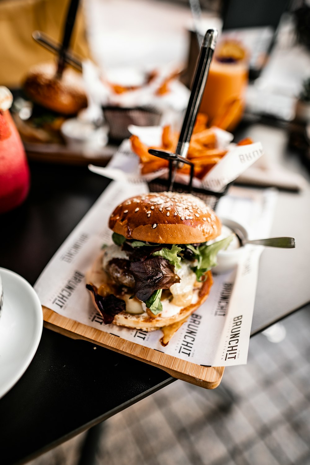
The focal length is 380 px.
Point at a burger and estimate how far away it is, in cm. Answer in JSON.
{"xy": [155, 261], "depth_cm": 35.7}
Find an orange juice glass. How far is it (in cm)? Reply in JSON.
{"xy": [225, 91], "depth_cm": 62.2}
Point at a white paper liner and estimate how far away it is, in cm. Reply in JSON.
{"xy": [205, 319], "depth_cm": 37.9}
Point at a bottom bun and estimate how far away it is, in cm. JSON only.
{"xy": [144, 318], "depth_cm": 35.7}
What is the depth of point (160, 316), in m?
0.357
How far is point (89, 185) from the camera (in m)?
0.541
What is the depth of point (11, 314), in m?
0.340
